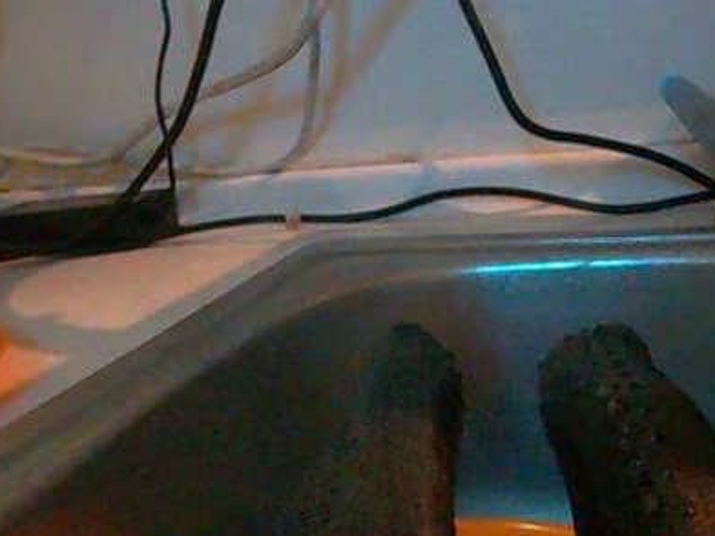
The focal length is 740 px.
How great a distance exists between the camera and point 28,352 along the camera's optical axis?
36.8 centimetres

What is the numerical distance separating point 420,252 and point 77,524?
239 millimetres

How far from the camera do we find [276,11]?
0.502 m

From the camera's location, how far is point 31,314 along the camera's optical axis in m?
0.431

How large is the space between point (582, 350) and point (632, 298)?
30.8 cm

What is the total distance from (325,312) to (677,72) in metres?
0.247

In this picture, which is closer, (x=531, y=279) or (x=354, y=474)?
(x=354, y=474)

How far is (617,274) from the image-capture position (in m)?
0.379

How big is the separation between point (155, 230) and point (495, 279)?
272 millimetres

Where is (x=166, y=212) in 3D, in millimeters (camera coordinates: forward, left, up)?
(565, 138, 40)

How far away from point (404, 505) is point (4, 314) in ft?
1.396

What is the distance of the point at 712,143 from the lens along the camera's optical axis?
35.4 centimetres

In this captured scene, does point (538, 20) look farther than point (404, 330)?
Yes

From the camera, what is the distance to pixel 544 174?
0.462 meters

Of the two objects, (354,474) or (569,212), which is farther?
(569,212)

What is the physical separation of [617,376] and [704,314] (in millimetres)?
321

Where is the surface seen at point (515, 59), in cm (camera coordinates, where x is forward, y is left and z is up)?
(45.4, -9.8, 12.9)

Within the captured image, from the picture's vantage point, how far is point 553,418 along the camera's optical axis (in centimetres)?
9.3

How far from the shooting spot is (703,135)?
355 millimetres

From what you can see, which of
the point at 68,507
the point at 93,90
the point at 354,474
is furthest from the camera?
the point at 93,90

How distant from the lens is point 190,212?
573 millimetres

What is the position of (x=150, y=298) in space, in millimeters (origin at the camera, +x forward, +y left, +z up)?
(431, 115, -18)

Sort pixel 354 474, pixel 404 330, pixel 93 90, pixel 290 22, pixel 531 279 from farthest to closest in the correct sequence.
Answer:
1. pixel 93 90
2. pixel 290 22
3. pixel 531 279
4. pixel 404 330
5. pixel 354 474
